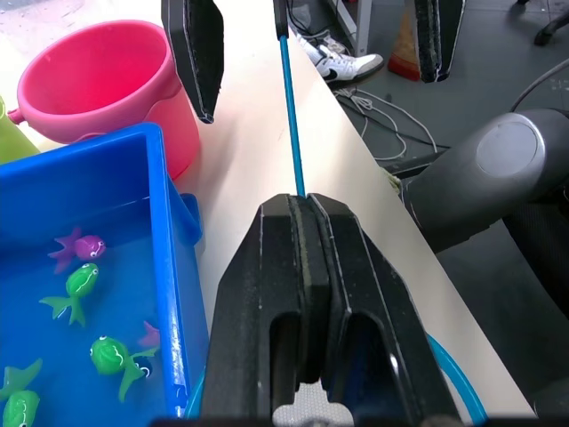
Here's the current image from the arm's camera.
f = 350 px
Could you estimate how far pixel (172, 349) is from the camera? 0.144m
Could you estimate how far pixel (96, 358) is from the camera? 0.196m
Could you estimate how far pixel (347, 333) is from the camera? 0.058m
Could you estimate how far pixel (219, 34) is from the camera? 0.142m
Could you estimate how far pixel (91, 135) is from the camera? 0.228m
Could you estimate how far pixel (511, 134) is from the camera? 0.326m
